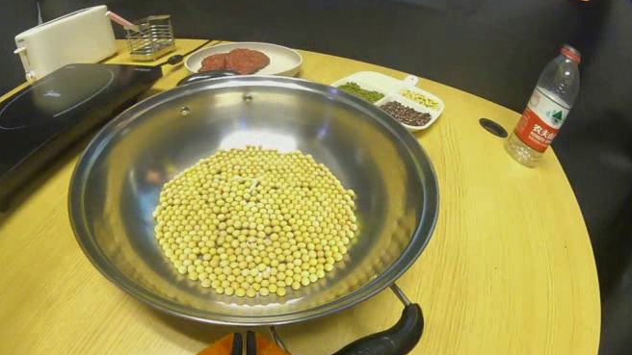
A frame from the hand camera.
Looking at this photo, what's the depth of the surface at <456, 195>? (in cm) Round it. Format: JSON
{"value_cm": 33}
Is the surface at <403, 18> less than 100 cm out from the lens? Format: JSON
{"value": true}
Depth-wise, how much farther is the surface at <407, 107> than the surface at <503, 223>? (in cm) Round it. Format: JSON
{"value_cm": 16}
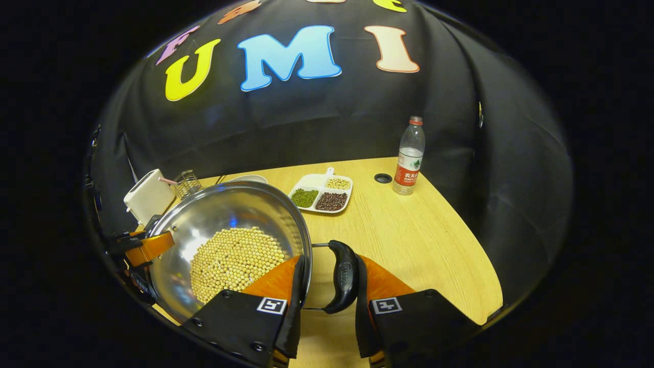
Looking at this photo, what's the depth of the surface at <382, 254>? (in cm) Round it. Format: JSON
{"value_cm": 27}
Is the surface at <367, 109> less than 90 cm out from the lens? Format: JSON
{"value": true}
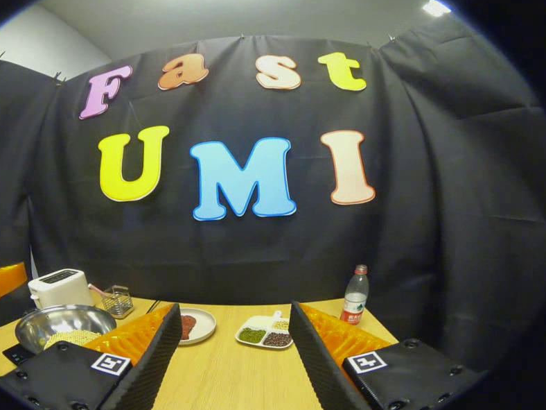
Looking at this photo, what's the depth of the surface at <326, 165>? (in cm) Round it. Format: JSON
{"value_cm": 77}
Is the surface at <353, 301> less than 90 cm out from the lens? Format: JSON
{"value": true}
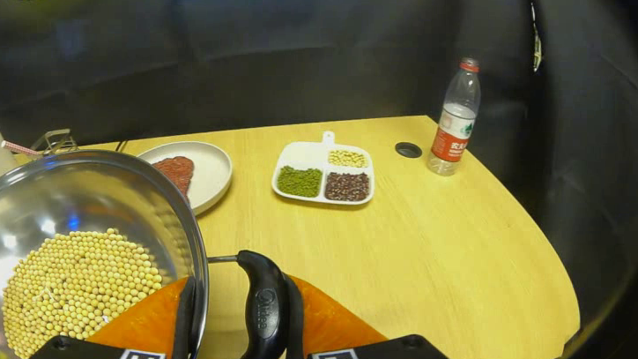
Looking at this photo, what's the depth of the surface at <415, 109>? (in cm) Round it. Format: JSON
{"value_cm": 70}
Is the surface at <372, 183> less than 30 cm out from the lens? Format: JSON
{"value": false}
